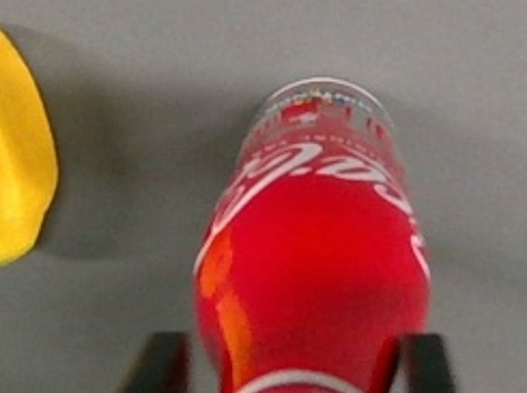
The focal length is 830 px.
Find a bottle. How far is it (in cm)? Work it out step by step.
Position in the image: (310, 273)
Endpoints: (205, 343), (396, 343)
Size in the image = 396 − 205 = 191 px
Actual size ≈ 3.3 cm
Depth = focal length × actual size / size in the image = 830 × 3.3 / 191 = 14.3 cm
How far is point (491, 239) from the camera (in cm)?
28.4
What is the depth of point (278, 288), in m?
0.14
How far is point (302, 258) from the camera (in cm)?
14.8
